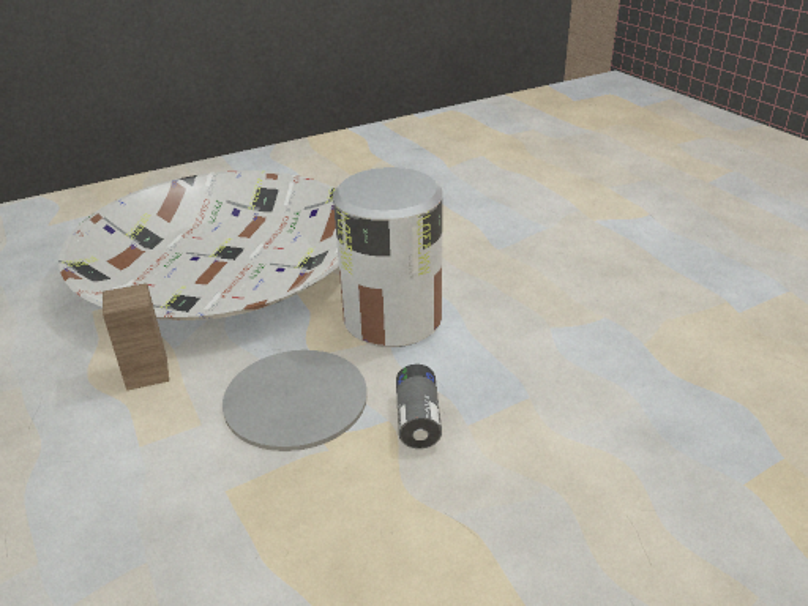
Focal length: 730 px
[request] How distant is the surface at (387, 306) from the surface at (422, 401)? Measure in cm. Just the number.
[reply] 8.6
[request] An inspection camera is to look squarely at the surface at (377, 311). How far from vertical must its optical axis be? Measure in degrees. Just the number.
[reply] 90
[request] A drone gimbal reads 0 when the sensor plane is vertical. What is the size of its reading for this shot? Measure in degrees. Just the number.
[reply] 34
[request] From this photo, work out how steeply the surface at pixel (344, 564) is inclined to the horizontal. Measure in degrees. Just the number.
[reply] 0
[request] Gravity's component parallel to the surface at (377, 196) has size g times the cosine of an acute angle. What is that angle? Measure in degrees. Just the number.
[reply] 90
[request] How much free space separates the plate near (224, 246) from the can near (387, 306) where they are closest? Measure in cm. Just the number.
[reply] 1.2
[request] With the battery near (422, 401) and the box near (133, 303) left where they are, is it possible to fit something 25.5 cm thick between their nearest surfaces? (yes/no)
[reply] No
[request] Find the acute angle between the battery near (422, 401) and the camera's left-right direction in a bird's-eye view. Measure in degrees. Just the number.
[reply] 87
